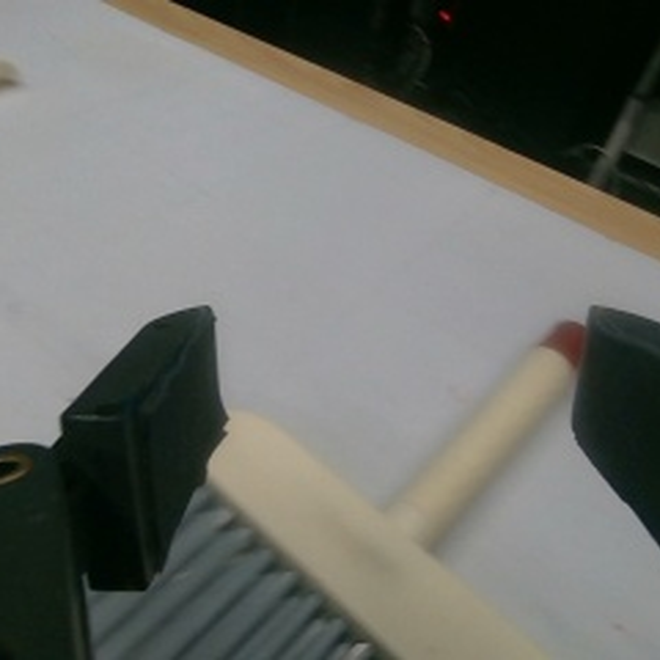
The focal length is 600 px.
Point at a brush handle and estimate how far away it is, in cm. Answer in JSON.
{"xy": [430, 504], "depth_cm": 21.8}
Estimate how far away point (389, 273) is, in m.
0.314
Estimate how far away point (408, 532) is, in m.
0.209
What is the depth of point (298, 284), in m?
0.296
